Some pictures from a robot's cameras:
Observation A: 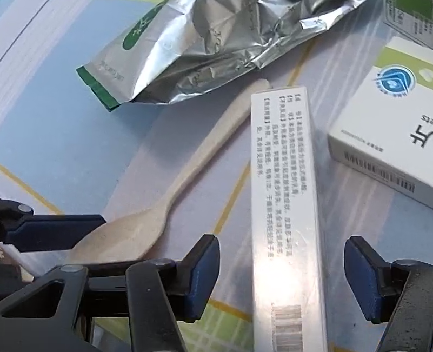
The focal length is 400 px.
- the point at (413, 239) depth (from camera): 17 cm
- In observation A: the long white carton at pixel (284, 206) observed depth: 16 cm
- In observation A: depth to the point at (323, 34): 24 cm
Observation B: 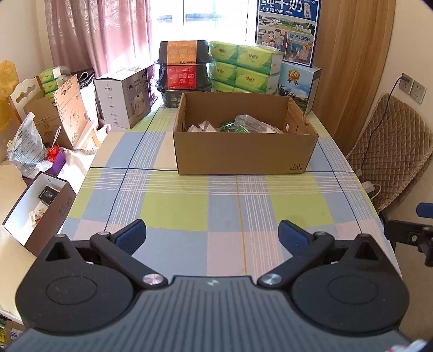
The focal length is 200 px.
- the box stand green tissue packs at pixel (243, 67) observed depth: 63 cm
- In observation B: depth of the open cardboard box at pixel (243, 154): 46 cm
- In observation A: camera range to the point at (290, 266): 14 cm
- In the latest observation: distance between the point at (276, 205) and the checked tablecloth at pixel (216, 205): 14 cm
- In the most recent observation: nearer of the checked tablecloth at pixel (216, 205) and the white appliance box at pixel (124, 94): The checked tablecloth
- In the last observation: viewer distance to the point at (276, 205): 44 cm
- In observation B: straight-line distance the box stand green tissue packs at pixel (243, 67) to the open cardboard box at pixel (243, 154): 37 cm
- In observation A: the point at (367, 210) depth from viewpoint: 18 cm
